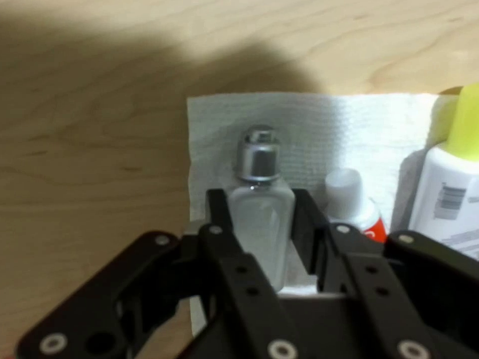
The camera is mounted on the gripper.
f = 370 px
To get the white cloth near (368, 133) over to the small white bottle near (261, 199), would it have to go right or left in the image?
left
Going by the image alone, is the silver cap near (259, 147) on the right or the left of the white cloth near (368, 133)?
left
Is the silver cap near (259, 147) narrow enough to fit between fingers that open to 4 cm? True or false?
True.
